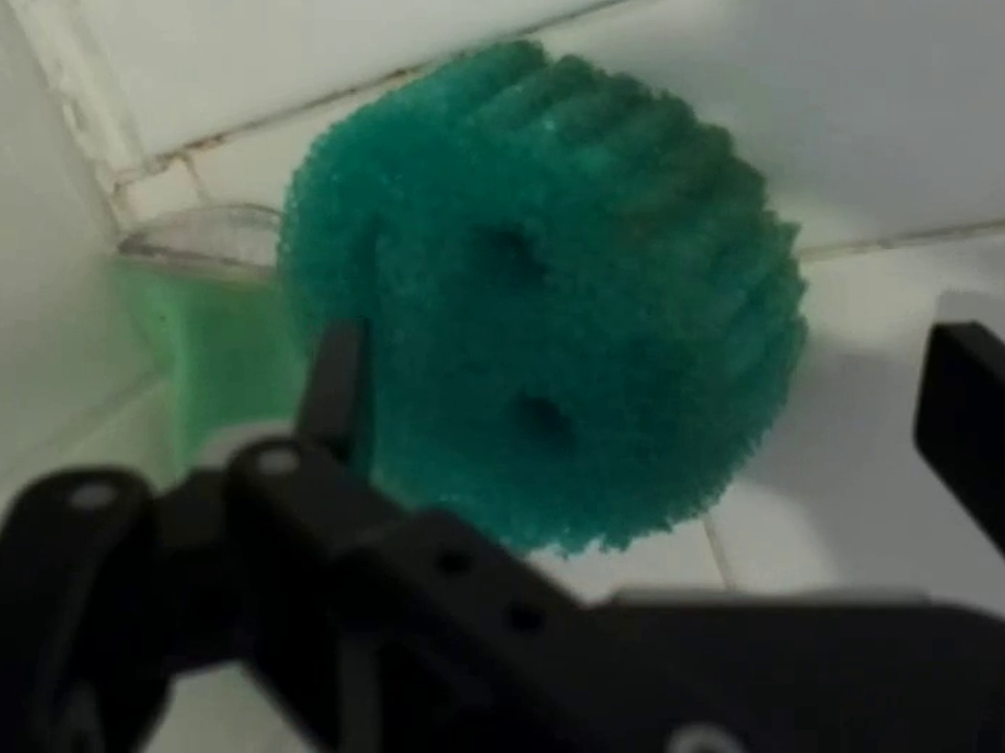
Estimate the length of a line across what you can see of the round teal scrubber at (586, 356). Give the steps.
Physical size ≈ 8.9 cm
Opposite edges: (428, 73), (679, 521)
Size in pixels = sqrt((679 - 428)^2 + (521 - 73)^2) = 514 px
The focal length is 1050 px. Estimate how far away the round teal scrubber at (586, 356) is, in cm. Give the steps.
Distance from the camera = focal length * physical size / size in pixels = 1050 * 8.9 / 514 = 18.2 cm
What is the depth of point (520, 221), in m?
0.176
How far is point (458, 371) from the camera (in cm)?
19.4
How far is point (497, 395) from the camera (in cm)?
19.0
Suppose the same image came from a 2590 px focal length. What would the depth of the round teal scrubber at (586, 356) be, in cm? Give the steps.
Distance from the camera = focal length * physical size / size in pixels = 2590 * 8.9 / 514 = 44.8 cm
